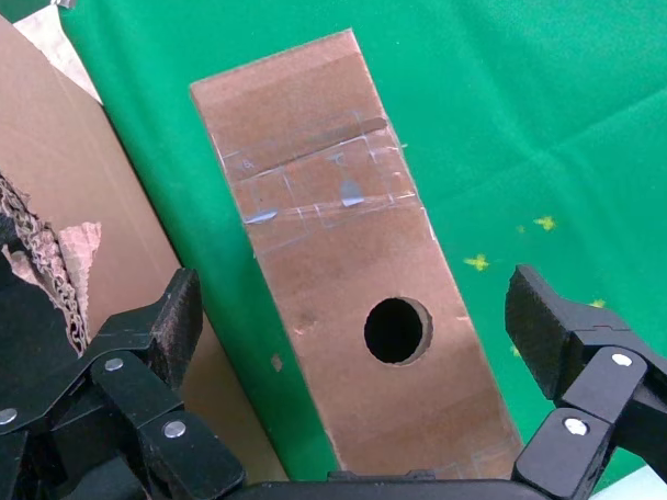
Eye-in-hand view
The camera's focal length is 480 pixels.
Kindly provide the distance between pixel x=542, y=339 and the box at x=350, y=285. 5.7 cm
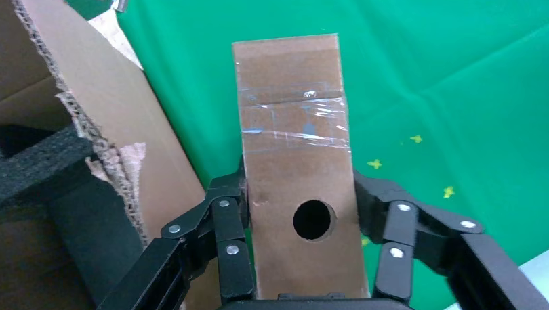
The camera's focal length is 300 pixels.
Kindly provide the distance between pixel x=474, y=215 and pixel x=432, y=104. 16.4 cm
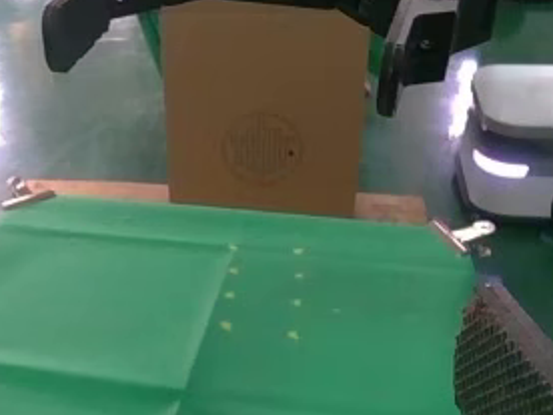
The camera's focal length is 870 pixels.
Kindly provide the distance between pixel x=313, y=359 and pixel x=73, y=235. 37.5 cm
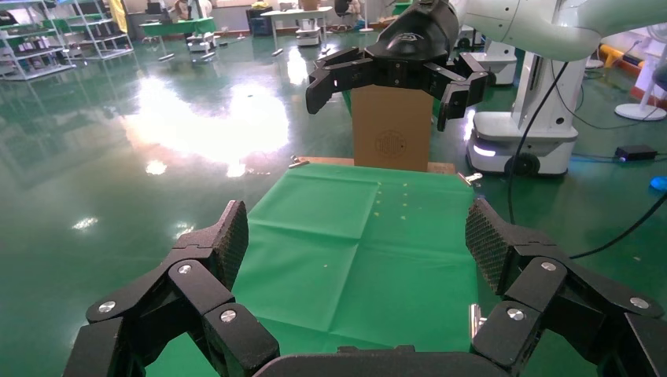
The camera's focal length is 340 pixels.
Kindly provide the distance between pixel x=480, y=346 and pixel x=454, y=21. 40.0 cm
